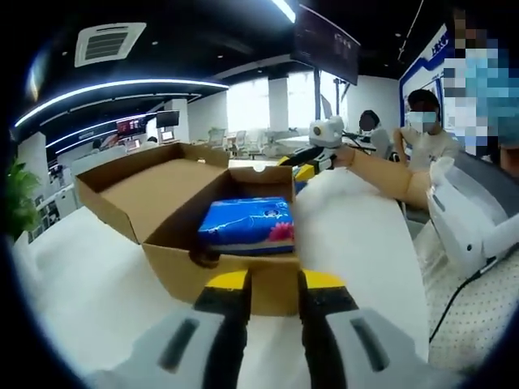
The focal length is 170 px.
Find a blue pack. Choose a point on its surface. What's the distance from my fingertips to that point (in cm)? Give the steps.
Where the fingertips would meet: pixel (267, 262), depth ≈ 12.4 cm
Blue pack: pixel (240, 226), depth ≈ 22.5 cm
Ahead = object depth - fingertip depth = 22.5 - 12.4 = 10.1 cm
Right of the fingertips ≈ -3.9 cm
Down from the fingertips ≈ -1.1 cm
Straight-line distance = √(ahead² + right² + down²) = √(10.1² + (-3.9)² + (-1.1)²) = 10.9 cm
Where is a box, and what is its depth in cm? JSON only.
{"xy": [154, 194], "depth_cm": 21.9}
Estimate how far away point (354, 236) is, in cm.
27.8
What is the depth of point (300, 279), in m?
0.103
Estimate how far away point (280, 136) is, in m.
4.302
